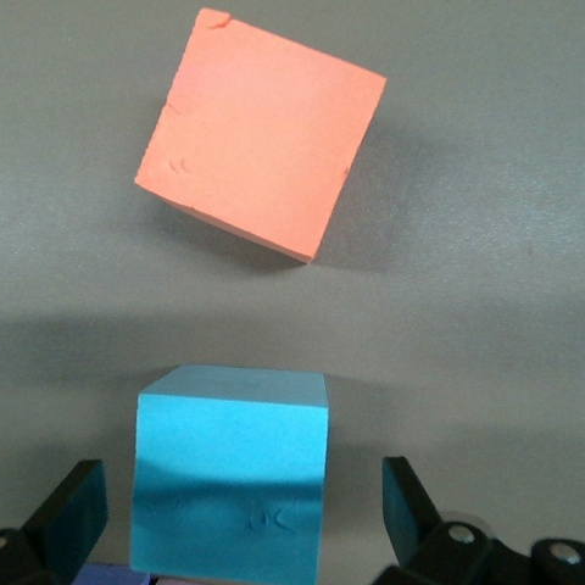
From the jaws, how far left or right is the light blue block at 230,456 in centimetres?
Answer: left 0.3cm
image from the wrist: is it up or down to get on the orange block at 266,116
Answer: up
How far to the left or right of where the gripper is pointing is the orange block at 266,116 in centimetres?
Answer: right 0.8cm
